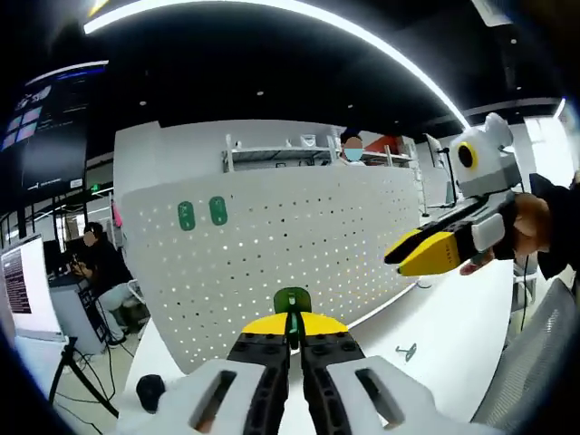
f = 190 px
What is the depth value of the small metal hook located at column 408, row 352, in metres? 0.242m.
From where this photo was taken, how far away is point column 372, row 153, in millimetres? 3220mm.
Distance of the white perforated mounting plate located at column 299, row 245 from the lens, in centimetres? 33.8cm.
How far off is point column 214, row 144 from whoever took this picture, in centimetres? 254.8cm.
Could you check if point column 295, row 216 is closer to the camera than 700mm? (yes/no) Yes.
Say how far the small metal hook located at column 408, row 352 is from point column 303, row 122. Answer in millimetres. 3563mm.
